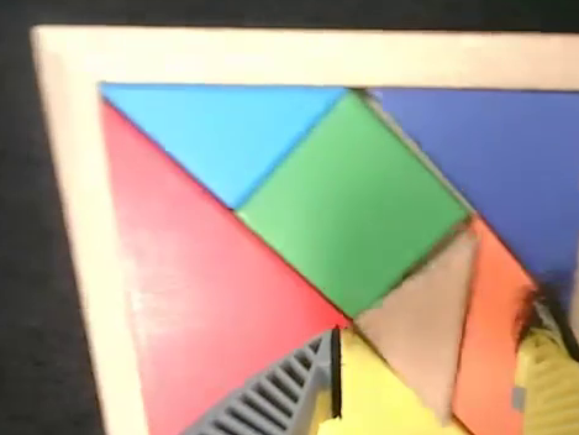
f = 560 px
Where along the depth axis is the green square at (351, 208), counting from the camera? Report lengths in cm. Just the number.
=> 12.1
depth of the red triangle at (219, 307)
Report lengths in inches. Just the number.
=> 5.0
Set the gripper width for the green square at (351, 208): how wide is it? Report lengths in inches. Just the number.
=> 1.4
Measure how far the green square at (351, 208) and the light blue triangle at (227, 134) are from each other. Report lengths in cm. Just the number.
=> 3.0
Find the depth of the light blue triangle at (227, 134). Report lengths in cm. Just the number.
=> 11.6
